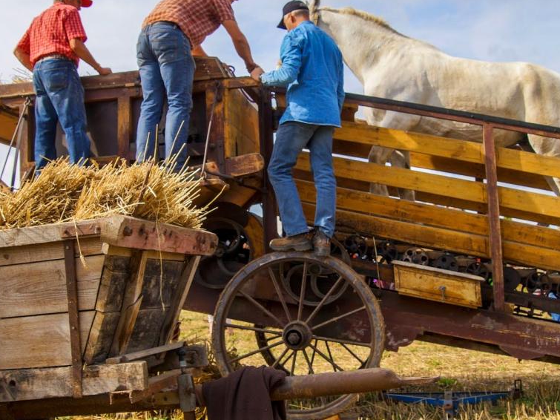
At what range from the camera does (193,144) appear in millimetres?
5571

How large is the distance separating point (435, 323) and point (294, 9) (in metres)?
2.62

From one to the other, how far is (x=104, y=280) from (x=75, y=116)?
99.9 inches

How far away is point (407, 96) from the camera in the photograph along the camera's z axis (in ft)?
26.4

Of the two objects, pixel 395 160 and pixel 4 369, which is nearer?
pixel 4 369

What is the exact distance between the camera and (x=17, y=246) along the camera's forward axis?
3.45 metres

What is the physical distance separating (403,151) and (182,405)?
11.8ft

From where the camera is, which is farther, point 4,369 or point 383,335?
point 383,335

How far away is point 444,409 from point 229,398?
9.00 ft

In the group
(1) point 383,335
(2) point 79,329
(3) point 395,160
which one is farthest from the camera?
(3) point 395,160

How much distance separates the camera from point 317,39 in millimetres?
5498

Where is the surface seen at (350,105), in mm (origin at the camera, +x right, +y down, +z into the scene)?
(578, -856, 6184)

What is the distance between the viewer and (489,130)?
19.4 ft

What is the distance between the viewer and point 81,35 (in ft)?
18.8

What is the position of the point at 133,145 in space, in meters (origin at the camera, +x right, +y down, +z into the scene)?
(-1.13, -0.50, 5.78)

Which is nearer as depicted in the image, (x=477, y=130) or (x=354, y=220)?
(x=354, y=220)

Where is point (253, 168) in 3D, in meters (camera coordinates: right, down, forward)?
(-0.19, -0.30, 5.35)

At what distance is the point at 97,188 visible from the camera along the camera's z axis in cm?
354

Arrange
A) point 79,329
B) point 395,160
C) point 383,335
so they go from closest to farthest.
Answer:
point 79,329
point 383,335
point 395,160

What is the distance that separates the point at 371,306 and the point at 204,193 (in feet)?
4.77

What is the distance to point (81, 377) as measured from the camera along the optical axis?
11.1ft

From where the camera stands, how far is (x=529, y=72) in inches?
320

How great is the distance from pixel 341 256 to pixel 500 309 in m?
1.26
